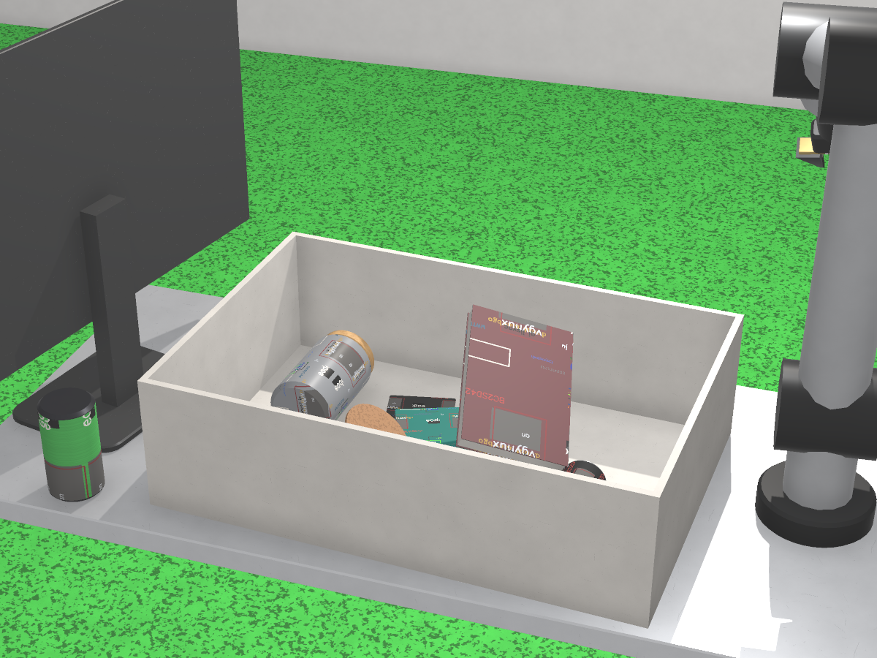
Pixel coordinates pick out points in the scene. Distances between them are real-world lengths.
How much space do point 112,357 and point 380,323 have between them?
354mm

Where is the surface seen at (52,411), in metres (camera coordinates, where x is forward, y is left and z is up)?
(1.862, 0.439, -0.094)

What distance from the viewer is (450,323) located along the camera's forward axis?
2.12 m

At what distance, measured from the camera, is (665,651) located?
1712 mm

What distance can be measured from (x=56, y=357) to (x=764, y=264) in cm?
181.0

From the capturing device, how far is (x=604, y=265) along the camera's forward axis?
4.25 m

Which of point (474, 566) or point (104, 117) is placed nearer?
point (474, 566)

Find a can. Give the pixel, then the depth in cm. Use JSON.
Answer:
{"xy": [71, 444], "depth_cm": 187.3}

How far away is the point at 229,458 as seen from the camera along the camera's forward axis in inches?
72.19

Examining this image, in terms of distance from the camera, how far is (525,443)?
1876 mm

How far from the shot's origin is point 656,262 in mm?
4269

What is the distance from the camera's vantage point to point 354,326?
2.18 m

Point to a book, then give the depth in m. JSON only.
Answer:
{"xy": [516, 389], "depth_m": 1.914}

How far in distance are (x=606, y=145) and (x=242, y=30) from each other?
1423 mm

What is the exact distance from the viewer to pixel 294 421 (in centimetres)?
177.2

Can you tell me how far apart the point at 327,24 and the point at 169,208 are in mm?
3476

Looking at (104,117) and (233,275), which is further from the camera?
(233,275)

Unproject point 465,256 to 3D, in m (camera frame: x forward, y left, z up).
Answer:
(4.289, -0.072, 0.189)

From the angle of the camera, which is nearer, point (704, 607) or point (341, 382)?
point (704, 607)
